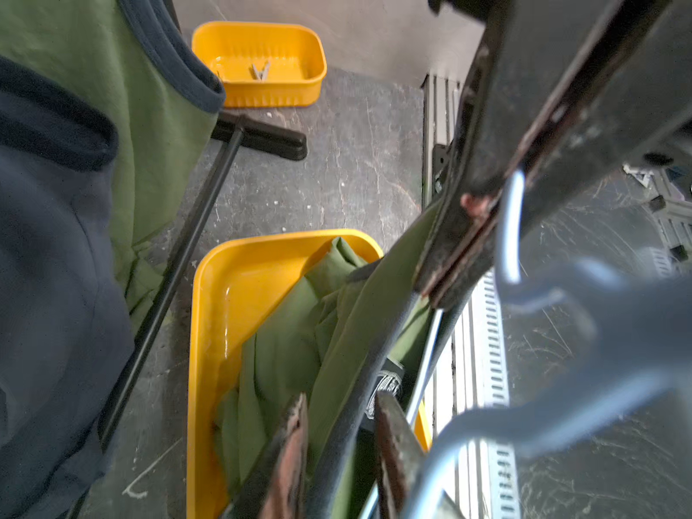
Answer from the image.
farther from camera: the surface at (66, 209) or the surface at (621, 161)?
The surface at (66, 209)

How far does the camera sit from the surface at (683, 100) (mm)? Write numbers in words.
Fifty-five millimetres

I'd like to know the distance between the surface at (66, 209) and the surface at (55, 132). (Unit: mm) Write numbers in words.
Forty-six millimetres

